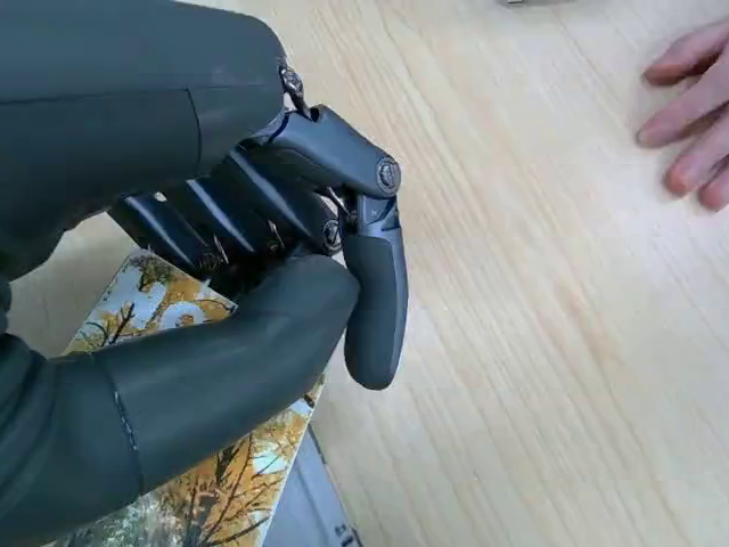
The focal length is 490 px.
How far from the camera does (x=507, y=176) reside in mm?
234

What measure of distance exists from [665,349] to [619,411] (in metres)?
0.040

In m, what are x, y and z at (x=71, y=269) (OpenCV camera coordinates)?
(-0.107, -0.001, 0.175)

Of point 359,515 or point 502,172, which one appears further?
point 502,172

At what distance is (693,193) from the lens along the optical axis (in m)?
0.254

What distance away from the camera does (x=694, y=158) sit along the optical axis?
24.9 centimetres

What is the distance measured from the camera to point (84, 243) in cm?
18.0

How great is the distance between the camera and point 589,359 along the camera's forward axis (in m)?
0.195

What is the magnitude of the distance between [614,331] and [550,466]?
6.7 cm

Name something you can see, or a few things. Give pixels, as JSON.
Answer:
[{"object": "card", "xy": [219, 490]}]

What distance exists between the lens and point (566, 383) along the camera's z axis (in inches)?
7.43

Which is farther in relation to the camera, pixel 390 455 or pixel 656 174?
pixel 656 174

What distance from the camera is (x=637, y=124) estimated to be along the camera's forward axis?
27.1 centimetres

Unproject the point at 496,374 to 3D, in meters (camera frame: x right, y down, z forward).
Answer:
(0.050, 0.038, 0.185)

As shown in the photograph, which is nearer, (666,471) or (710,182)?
(666,471)

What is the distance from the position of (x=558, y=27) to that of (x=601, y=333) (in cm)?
19.6

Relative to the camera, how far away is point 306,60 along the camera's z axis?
0.770ft
